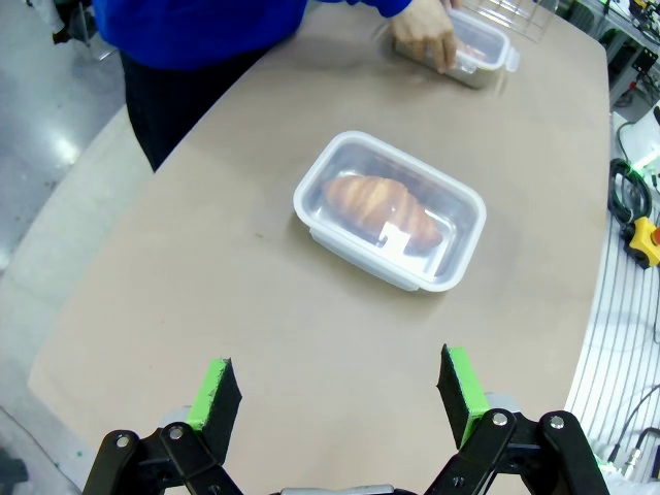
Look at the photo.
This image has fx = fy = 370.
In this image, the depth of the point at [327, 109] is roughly 49.8 centimetres.
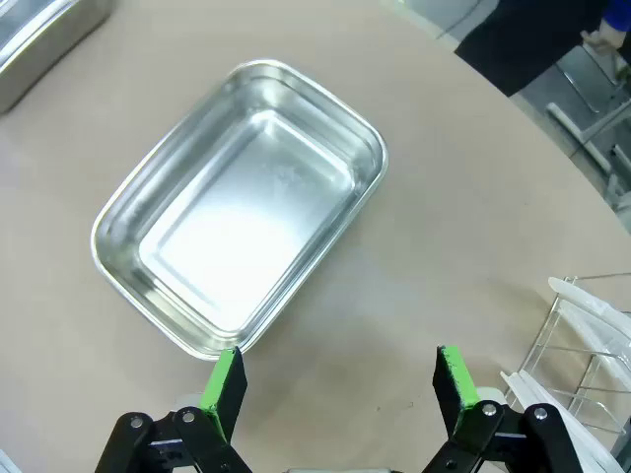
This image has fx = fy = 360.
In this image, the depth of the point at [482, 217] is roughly 28.5 centimetres.
